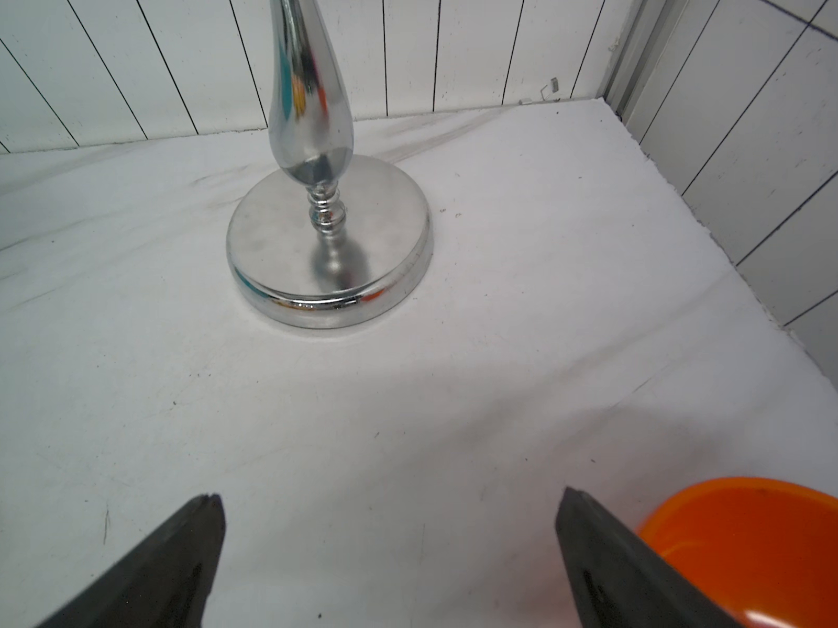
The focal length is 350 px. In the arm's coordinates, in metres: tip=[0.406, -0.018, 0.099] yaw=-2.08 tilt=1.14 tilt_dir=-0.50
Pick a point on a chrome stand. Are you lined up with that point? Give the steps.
Chrome stand: pixel (328, 245)
Spot straight below the gripper: (393, 554)
Offset right in the picture ~ -0.043 m
Offset up in the picture ~ 0.157 m
Picture right, in the arm's axes = (cos(yaw), sin(yaw)) = (cos(-2.08), sin(-2.08)) = (-0.487, -0.873)
Picture up, in the arm's axes = (-sin(yaw), cos(yaw)) = (0.873, -0.487)
Move = offset right * picture right + offset up * picture up = -0.043 * (-0.487, -0.873) + 0.157 * (0.873, -0.487) = (0.158, -0.039) m
Target = tip + move = (0.406, -0.018) + (0.158, -0.039) = (0.564, -0.057) m
Length of the move = sqrt(0.158**2 + (-0.039)**2) = 0.163 m
Lined up (within 0.02 m)? 0.163 >= 0.02, so no
